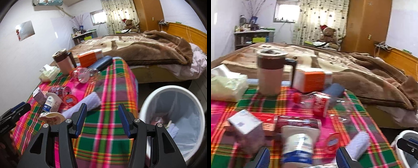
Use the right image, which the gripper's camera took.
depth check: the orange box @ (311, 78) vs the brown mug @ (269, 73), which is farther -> the orange box
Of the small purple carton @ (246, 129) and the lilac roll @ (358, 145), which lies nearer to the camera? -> the small purple carton
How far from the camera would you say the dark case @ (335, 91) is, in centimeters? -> 42.1 centimeters
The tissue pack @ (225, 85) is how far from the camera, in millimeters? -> 295 millimeters
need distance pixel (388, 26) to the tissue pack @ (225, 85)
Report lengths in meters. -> 2.472 meters
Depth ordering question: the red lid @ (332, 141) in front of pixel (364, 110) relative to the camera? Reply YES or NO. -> YES
